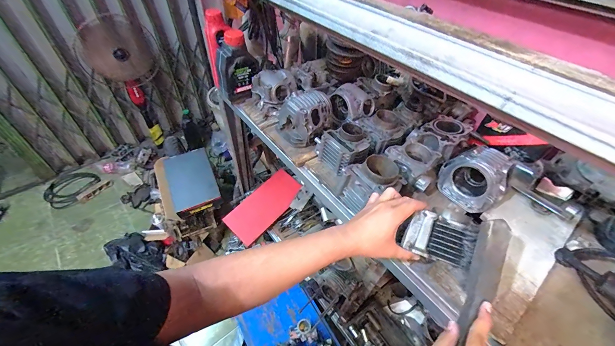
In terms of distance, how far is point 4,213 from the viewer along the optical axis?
1.642m

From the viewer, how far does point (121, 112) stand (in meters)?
1.981

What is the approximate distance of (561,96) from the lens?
0.214 m

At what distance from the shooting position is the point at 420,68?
0.281 m

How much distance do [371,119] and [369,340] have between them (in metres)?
0.722

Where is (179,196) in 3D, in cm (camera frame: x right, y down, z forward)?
(-75.9, 13.9, 157.1)

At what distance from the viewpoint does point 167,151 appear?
166.7 cm

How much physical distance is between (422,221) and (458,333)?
161 millimetres

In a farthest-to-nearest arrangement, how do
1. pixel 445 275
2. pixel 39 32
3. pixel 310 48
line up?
pixel 39 32 → pixel 310 48 → pixel 445 275

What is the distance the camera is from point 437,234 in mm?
441

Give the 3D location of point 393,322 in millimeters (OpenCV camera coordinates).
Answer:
(303, 527, 935)

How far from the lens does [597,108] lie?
0.204m

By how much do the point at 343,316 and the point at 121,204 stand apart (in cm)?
162.9

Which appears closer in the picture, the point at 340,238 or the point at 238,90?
the point at 340,238

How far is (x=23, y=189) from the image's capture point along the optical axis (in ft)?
5.773

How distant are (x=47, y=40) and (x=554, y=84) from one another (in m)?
2.259

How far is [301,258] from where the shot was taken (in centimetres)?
40.6

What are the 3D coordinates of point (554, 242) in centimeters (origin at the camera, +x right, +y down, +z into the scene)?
(51.7, 14.5, 55.5)

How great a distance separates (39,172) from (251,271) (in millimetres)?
2470

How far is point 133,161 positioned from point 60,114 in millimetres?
584

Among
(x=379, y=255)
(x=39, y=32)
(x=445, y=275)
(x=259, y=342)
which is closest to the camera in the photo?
(x=379, y=255)

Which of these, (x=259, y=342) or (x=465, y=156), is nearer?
(x=465, y=156)

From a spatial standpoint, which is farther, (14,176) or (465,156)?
(14,176)
